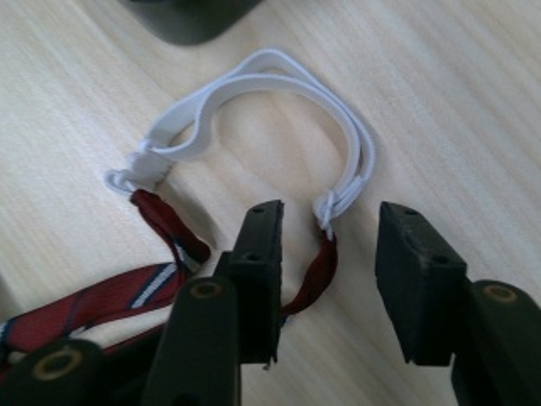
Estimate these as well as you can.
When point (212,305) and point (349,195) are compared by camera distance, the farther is point (349,195).
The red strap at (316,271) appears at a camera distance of 0.118 meters.
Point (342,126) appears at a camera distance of 0.120 meters.
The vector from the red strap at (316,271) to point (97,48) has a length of 0.105 meters.
